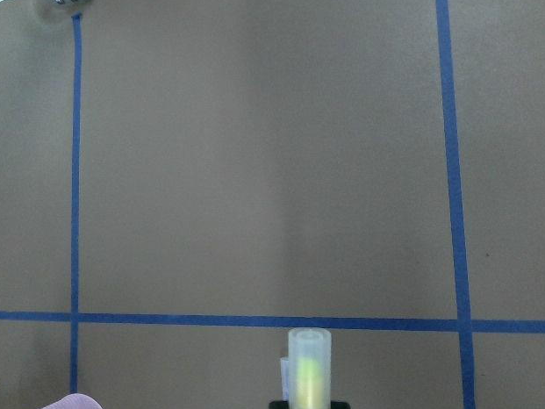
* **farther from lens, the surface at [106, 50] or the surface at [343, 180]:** The surface at [106, 50].
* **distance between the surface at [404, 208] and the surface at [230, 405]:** 245mm.
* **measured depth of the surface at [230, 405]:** 384mm.
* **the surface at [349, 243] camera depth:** 365mm.
